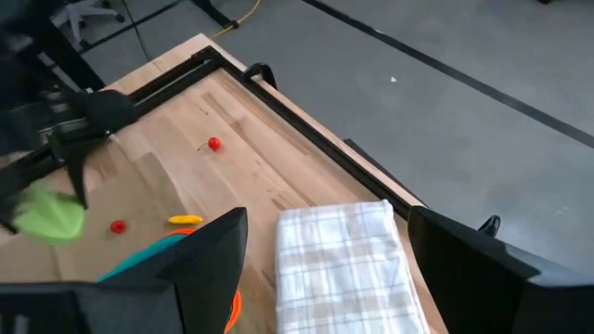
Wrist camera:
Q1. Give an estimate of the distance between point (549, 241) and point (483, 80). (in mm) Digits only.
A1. 1073

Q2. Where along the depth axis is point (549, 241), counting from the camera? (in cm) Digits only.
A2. 131.2

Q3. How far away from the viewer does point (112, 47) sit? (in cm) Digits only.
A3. 265.9

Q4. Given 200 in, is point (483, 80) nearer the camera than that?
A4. Yes.

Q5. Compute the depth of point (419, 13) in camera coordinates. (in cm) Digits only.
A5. 240.8

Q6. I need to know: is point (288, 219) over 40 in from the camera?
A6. No.

